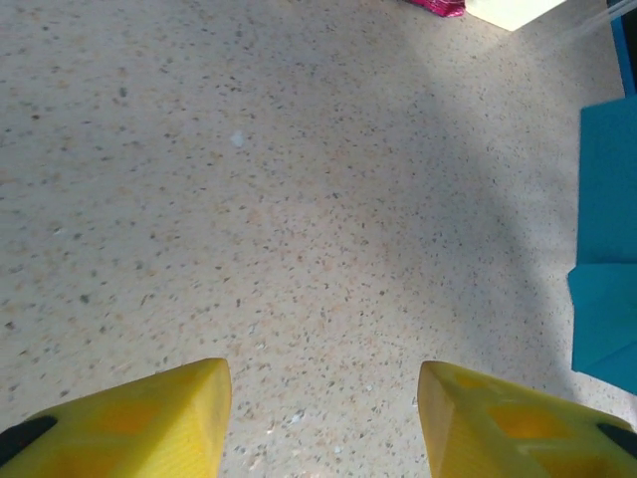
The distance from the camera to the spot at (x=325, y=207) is 25.5 cm.
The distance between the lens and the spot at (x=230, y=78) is 23.3 cm.
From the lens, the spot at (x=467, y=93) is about 36.8 cm away.
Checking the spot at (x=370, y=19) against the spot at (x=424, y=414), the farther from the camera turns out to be the spot at (x=370, y=19).
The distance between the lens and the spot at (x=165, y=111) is 20.8 cm.
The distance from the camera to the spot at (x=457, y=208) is 33.0 cm.
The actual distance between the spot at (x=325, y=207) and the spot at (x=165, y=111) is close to 11.0 cm.
